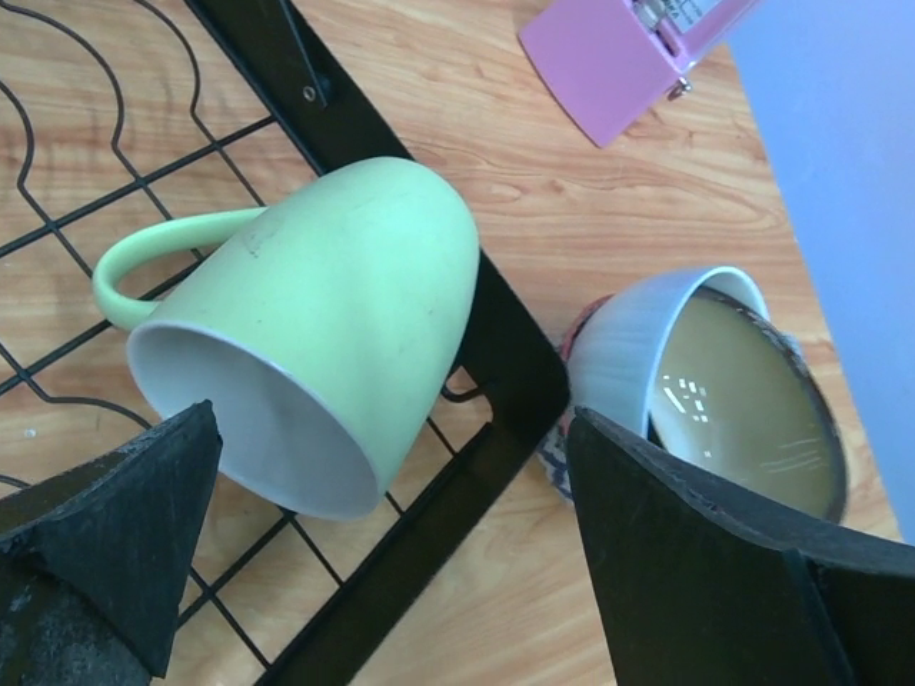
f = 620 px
<question>Which way, left or right, should the pale-green mug be pushed, as seen from the camera, to bring it to the middle of the picture?</question>
<answer>Right</answer>
<question>If every pixel's x were replaced by width minus x, which side would the pale-green mug land on, right or left?</question>
<answer>Right</answer>
